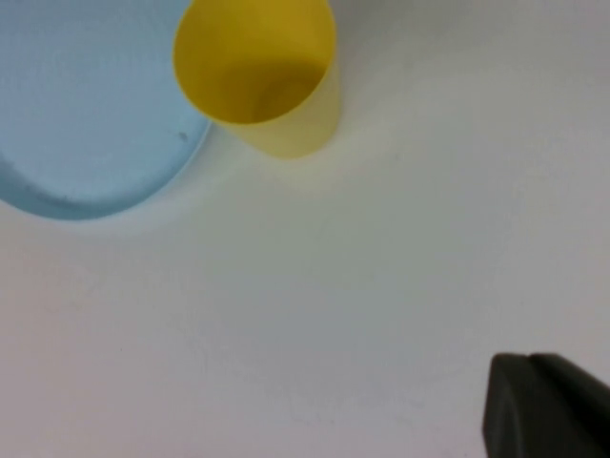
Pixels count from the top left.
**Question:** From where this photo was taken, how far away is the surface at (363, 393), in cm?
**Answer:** about 29.5cm

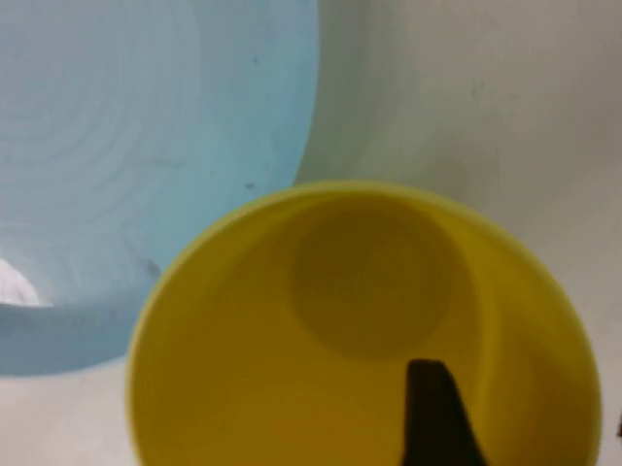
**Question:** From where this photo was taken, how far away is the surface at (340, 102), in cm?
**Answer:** about 16.1cm

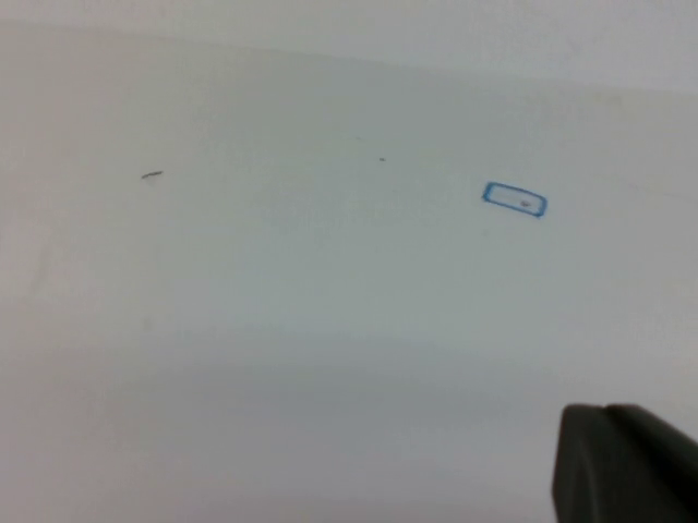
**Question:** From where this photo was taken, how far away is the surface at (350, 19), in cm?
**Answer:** about 52.3cm

